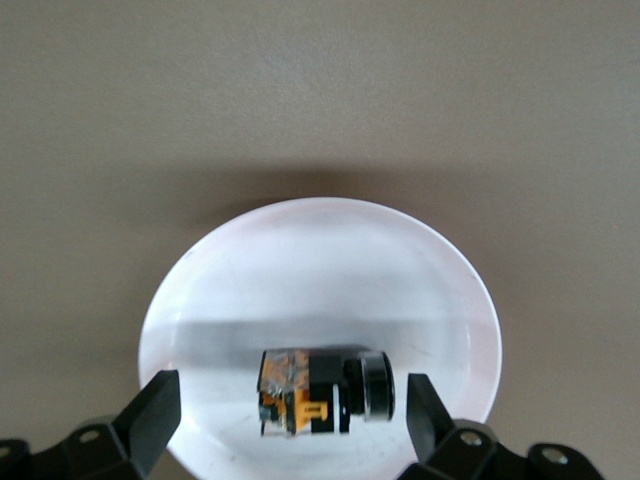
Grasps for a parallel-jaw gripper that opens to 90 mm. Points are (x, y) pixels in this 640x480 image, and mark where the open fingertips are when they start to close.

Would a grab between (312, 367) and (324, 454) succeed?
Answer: No

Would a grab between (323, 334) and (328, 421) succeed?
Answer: Yes

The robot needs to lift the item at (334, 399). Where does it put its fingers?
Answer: [[244, 384], [404, 381]]

